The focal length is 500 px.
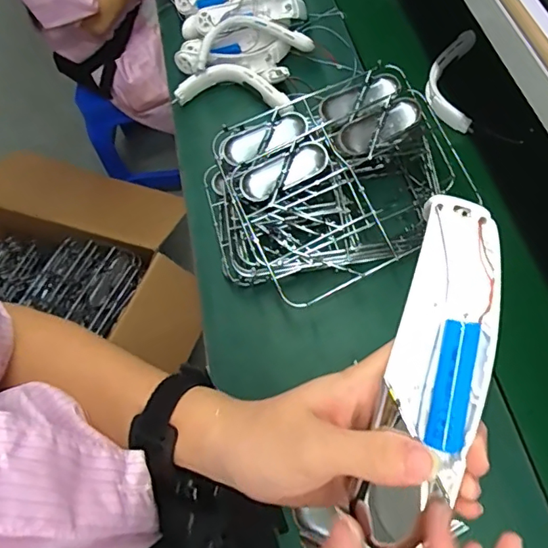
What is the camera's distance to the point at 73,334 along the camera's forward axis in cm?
38.9

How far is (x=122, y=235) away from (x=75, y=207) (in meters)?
0.16

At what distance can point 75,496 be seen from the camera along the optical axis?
0.26m

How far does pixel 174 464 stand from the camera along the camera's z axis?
0.33m

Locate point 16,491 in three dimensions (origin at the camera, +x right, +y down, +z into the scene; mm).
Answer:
(-100, 83, 224)

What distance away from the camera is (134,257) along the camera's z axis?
4.006 ft

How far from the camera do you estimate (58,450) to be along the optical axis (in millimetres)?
256

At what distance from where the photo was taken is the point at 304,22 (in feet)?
3.25

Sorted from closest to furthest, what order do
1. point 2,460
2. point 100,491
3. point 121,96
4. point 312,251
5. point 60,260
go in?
point 2,460 → point 100,491 → point 312,251 → point 121,96 → point 60,260

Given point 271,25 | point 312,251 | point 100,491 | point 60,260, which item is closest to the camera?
point 100,491

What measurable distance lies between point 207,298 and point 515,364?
0.51m

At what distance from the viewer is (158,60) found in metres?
1.15

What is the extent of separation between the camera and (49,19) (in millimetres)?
966

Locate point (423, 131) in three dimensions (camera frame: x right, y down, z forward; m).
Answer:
(0.236, -0.224, 0.740)

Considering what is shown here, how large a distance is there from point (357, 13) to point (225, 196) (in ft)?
2.07

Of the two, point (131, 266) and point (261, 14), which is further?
point (131, 266)

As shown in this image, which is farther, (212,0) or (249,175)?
(212,0)

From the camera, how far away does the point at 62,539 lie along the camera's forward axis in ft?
0.79

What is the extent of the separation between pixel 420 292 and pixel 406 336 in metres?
0.03

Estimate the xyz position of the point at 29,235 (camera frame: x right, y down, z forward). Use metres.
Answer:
(-0.687, -0.120, 1.479)

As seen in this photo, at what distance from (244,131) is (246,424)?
564mm

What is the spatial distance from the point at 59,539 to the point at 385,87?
0.69 metres

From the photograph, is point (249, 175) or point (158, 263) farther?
point (158, 263)
